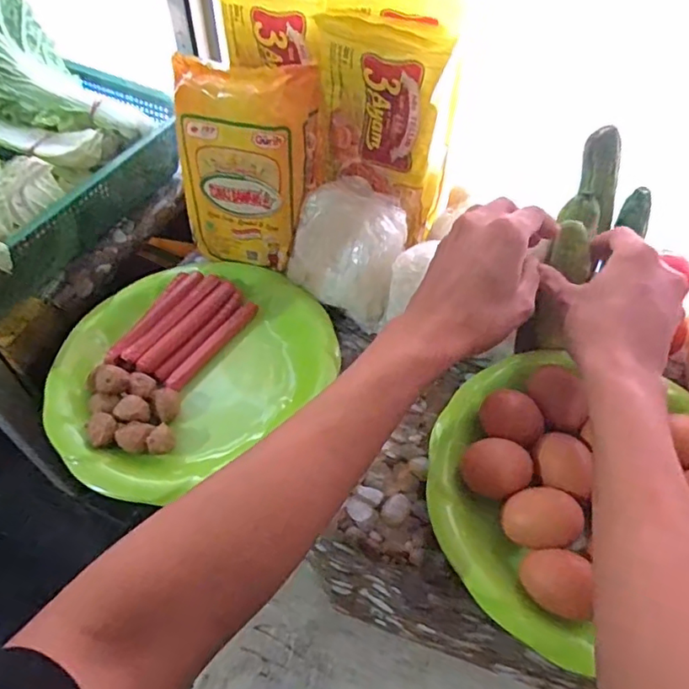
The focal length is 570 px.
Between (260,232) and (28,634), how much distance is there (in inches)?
14.77

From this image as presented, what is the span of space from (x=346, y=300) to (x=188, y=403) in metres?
0.167

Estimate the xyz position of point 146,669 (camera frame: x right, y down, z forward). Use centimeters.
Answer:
(-9.0, 14.8, 26.1)

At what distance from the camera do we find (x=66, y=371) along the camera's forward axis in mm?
493

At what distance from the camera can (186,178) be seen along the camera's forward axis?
53.2cm

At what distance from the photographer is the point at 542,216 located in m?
0.398

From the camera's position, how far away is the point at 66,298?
585 mm

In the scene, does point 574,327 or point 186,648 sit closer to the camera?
point 186,648

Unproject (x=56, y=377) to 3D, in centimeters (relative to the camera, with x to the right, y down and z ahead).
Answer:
(-24.5, 2.8, 48.9)

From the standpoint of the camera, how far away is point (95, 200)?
586 millimetres

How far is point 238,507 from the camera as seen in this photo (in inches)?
11.59

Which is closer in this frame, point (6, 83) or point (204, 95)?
point (204, 95)

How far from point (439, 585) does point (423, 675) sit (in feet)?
0.629

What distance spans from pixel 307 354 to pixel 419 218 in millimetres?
161

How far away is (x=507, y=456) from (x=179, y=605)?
0.246 meters

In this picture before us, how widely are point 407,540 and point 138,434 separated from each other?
0.219 m

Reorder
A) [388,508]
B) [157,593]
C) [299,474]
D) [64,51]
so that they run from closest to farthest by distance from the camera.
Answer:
1. [157,593]
2. [299,474]
3. [388,508]
4. [64,51]

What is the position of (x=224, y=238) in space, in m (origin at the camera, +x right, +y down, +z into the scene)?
(-0.116, -0.103, 0.556)

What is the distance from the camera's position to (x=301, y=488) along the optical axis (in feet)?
1.012

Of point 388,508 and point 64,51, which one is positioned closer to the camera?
point 388,508

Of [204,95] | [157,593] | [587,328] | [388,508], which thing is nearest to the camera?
[157,593]

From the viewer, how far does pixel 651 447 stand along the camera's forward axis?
31.3 centimetres

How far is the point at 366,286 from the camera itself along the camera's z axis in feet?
1.678
